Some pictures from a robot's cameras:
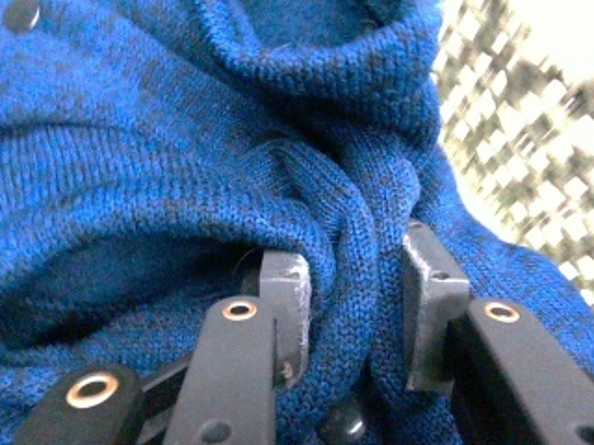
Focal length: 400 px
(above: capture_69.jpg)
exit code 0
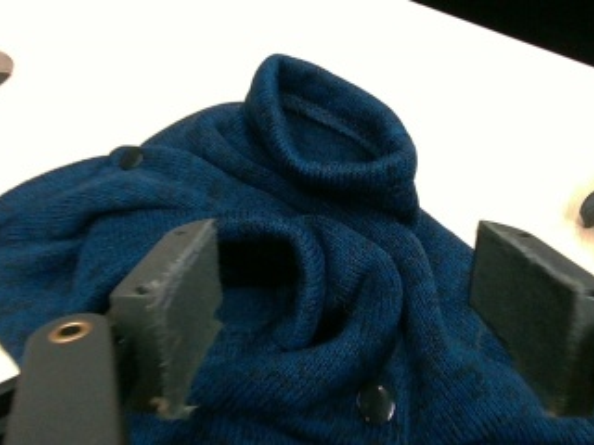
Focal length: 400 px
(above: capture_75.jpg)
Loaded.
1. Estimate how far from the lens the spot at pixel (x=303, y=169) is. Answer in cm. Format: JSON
{"result_cm": 14.2}
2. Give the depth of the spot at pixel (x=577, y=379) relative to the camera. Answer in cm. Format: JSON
{"result_cm": 6.8}
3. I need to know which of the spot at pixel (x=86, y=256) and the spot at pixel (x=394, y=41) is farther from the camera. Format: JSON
{"result": "spot at pixel (x=394, y=41)"}
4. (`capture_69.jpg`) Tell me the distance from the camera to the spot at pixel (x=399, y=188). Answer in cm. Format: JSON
{"result_cm": 9.3}
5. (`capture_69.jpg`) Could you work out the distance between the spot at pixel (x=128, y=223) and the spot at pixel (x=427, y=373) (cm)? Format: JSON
{"result_cm": 6.7}
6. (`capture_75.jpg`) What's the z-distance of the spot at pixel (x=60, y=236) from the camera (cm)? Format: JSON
{"result_cm": 14.8}
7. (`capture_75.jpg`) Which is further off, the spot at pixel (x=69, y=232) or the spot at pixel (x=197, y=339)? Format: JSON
{"result": "spot at pixel (x=69, y=232)"}
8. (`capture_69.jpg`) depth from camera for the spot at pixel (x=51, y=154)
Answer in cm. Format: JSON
{"result_cm": 8.8}
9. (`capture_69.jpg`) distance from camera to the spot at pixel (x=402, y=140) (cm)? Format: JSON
{"result_cm": 10.0}
